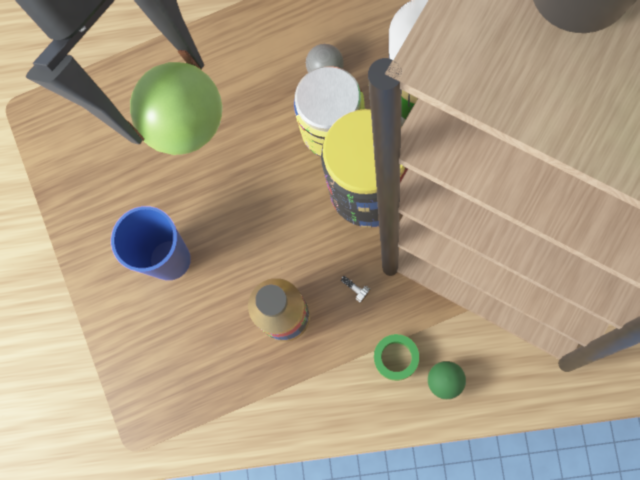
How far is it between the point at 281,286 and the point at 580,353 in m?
0.29

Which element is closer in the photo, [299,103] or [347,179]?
[347,179]

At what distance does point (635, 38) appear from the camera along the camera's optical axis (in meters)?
0.47

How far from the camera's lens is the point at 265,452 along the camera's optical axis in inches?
37.95

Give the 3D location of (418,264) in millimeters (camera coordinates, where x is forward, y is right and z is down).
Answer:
(982, 106, 26)

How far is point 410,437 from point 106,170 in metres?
0.45

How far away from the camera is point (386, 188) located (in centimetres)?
65.2

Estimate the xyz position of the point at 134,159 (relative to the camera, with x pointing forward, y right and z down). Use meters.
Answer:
(1.045, -0.213, -0.092)

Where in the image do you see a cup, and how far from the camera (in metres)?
(150,244), 1.000 metres

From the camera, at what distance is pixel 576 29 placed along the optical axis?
46.3 cm

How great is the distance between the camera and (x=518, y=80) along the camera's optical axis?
18.31 inches

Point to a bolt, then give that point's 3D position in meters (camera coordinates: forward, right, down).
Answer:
(356, 289), at (0.979, 0.039, 0.053)

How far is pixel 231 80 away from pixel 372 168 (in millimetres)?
268

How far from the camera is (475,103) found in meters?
0.46

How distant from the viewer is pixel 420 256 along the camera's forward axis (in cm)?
85.1

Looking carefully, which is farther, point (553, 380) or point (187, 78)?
point (553, 380)

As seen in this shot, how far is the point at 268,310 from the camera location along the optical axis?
2.876 feet

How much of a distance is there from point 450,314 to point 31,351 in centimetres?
46.2
